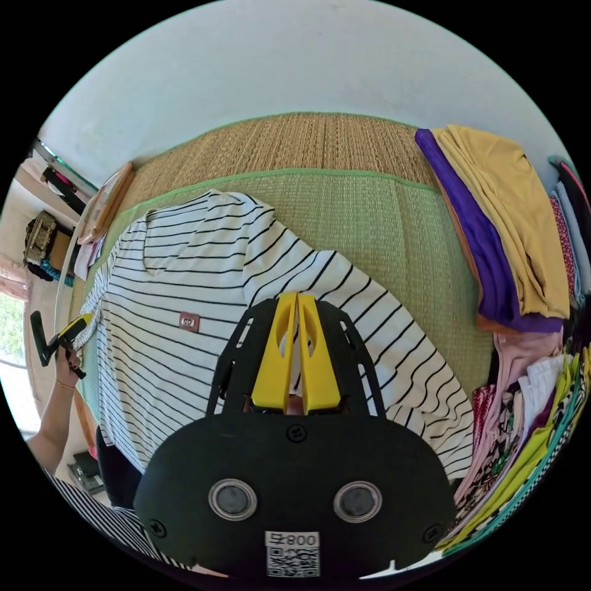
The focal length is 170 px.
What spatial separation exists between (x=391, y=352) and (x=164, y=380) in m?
0.332

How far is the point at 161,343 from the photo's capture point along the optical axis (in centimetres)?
22.3

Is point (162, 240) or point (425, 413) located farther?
point (162, 240)

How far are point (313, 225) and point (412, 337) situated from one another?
0.190 meters

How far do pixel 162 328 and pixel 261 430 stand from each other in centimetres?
27.8

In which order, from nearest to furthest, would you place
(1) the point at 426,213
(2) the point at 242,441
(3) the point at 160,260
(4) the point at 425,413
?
(2) the point at 242,441 → (4) the point at 425,413 → (1) the point at 426,213 → (3) the point at 160,260

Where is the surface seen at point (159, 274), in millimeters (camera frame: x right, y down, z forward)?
(-247, -46, 247)

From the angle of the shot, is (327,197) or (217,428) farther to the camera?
(327,197)

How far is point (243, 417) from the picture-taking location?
4.7 cm

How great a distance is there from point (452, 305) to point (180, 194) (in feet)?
1.747

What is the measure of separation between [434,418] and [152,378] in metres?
0.431

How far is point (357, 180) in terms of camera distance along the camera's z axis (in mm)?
224

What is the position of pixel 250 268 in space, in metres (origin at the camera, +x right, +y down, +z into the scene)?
(-0.061, -0.041, 0.216)

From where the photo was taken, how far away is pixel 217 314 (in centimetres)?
21.4

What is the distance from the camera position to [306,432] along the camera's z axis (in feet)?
0.146

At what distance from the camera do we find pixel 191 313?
221 mm

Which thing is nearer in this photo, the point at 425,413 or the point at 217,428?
the point at 217,428

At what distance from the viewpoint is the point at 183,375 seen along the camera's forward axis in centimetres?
20.8

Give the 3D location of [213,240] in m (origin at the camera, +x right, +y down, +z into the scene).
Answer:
(-0.130, -0.091, 0.237)

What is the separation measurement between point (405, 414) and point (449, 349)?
9.9cm

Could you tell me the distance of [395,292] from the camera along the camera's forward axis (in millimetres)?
188

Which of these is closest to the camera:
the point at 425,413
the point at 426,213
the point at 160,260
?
the point at 425,413

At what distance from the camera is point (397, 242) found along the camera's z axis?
0.643ft
